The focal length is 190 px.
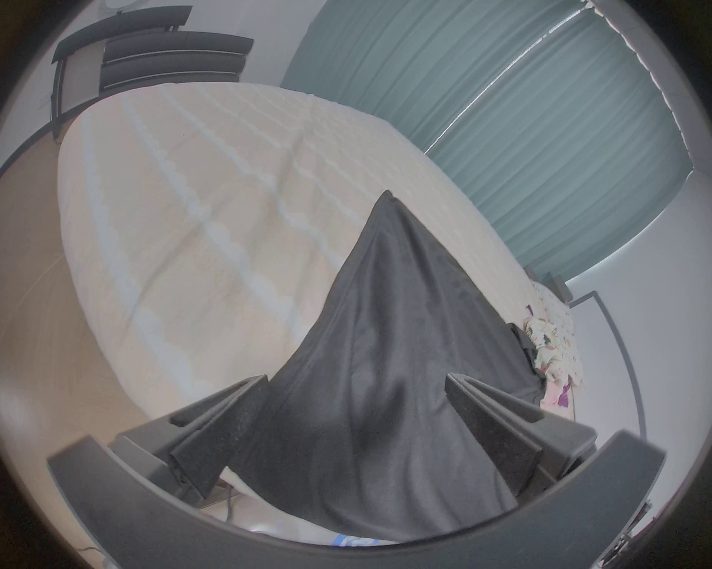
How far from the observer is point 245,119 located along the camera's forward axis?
0.739ft

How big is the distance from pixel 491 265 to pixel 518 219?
121.8 centimetres

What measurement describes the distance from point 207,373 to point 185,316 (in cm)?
3.8

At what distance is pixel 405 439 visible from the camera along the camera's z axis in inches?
4.72

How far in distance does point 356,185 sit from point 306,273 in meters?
0.200

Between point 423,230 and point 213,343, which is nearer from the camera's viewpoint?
point 213,343

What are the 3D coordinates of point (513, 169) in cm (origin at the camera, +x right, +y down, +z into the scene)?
(117.0, -85.2, 102.5)

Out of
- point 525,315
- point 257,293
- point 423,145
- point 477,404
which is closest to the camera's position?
point 477,404

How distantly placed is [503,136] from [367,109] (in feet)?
3.511

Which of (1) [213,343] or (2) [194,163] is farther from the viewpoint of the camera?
(2) [194,163]

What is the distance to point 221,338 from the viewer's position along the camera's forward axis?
0.102 meters

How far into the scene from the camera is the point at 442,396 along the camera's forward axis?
15.8 cm

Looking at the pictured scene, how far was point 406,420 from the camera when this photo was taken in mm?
128

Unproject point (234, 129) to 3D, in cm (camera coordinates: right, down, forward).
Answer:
(-17.2, -22.3, 19.9)

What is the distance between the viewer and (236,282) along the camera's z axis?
122 millimetres

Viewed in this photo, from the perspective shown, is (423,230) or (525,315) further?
(525,315)

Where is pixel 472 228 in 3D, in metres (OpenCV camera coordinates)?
(0.425, -0.202, 0.612)

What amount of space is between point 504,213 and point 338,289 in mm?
1726

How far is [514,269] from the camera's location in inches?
31.43

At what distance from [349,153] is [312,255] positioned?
291 mm

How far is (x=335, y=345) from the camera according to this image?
13.5 cm

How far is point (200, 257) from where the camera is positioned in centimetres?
11.3

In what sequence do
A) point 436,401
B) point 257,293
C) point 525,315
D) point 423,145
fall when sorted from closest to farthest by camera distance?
point 257,293 → point 436,401 → point 525,315 → point 423,145
